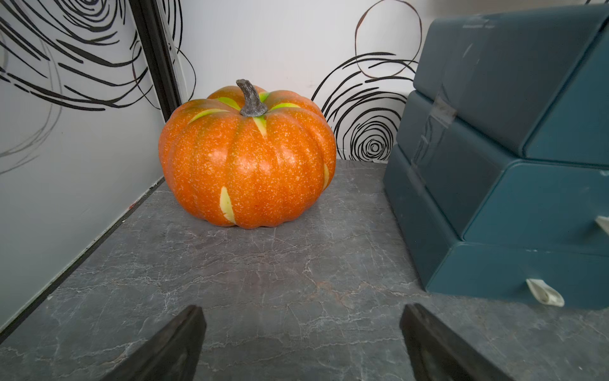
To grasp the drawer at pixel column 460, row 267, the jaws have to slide right.
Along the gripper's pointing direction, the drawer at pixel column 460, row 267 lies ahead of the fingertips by nine centimetres.
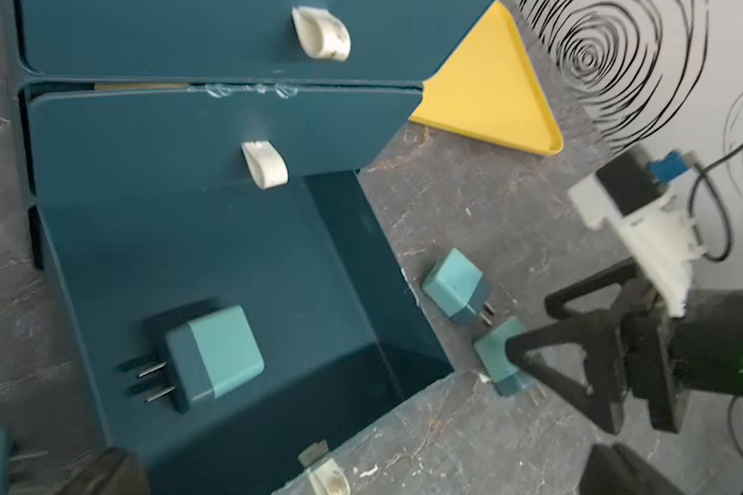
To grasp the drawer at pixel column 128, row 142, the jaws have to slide left.
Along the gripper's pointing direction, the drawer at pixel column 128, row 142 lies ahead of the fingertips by twelve centimetres.
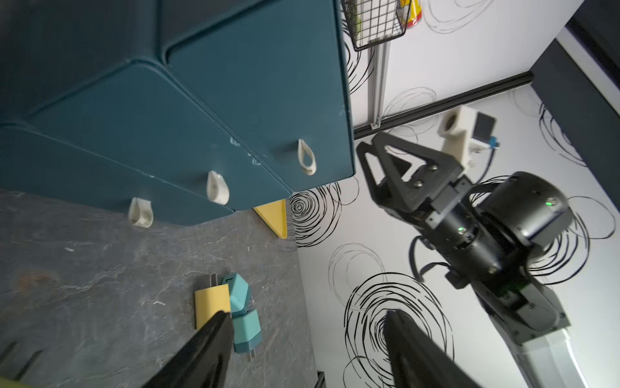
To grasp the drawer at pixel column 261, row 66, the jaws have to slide left.
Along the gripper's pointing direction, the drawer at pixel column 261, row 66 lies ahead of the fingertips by five centimetres.
